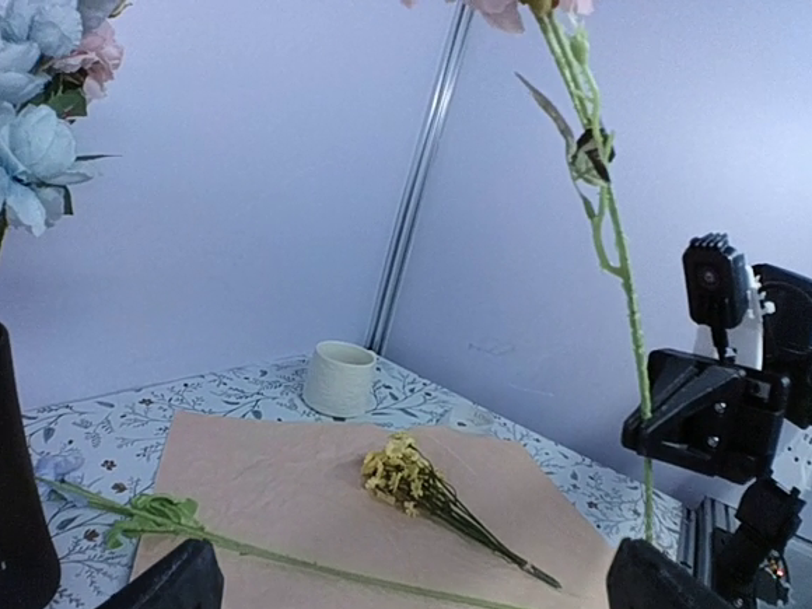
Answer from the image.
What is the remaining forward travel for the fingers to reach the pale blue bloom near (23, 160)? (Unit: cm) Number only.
12.8
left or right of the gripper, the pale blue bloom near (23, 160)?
left
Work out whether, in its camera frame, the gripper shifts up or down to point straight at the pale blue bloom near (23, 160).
up
